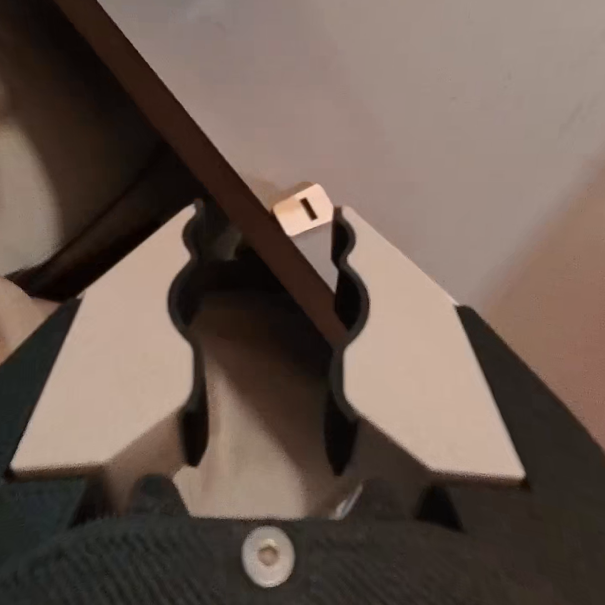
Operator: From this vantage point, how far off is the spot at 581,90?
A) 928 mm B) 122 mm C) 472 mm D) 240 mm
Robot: D) 240 mm
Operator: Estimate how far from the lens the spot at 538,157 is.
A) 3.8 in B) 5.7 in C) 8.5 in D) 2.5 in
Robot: C) 8.5 in
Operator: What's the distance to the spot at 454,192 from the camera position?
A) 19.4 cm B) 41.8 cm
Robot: A) 19.4 cm
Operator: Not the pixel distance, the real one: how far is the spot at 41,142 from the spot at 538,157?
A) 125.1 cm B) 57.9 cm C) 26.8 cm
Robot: C) 26.8 cm
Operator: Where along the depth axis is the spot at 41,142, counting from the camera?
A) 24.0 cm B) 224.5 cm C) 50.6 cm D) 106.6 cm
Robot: A) 24.0 cm
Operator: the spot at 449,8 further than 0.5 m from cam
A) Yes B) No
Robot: B) No
